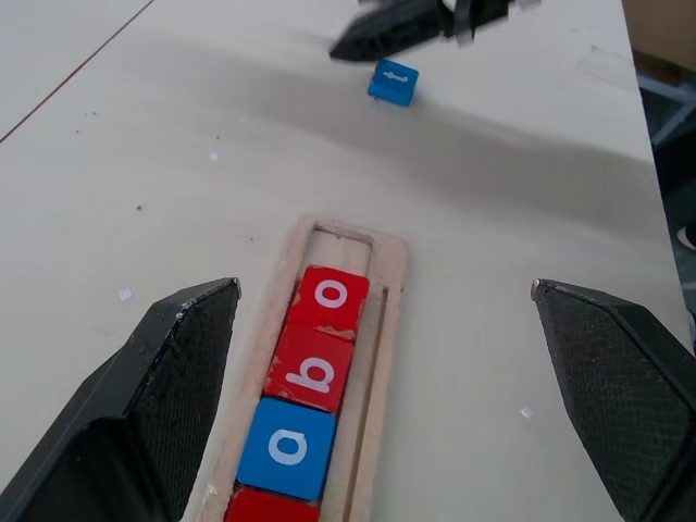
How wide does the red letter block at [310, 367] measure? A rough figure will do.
Around 3 centimeters, I'd say.
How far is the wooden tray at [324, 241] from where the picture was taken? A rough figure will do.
About 21 centimeters from the camera.
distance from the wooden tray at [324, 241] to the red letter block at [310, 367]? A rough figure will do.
The distance is about 7 centimeters.
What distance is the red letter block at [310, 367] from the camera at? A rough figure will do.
18 centimeters from the camera.
